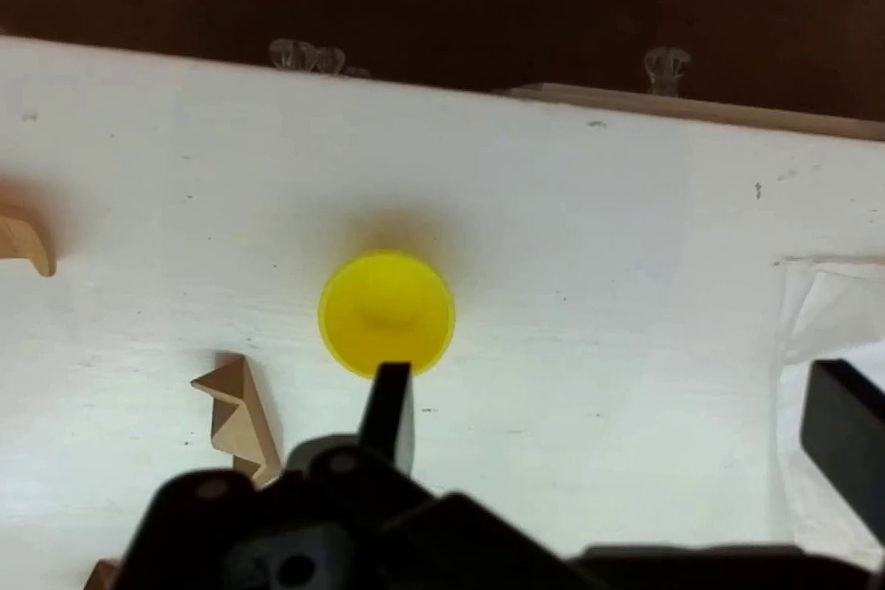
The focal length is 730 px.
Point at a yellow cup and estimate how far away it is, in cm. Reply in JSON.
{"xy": [388, 312], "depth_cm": 32.8}
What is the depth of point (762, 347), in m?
0.363
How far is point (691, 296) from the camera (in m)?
0.354
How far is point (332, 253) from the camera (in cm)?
34.0
